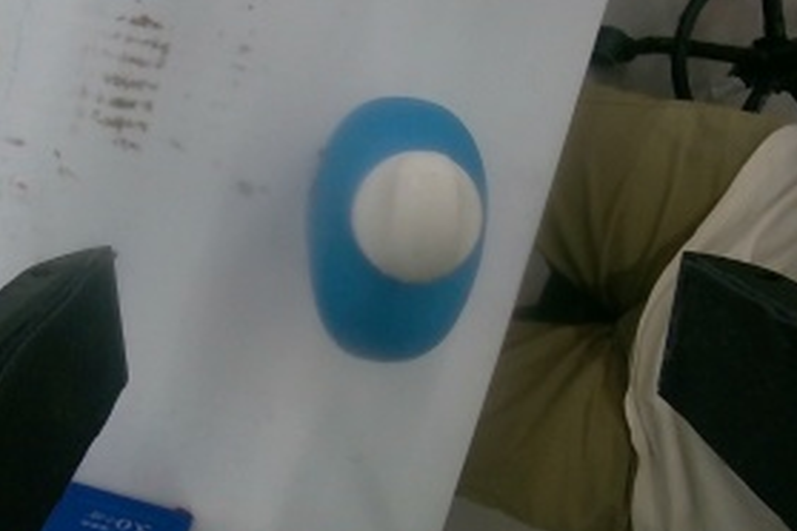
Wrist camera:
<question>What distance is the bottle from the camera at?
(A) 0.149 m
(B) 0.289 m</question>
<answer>A</answer>
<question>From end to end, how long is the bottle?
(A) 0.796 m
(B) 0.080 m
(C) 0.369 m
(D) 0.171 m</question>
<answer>B</answer>
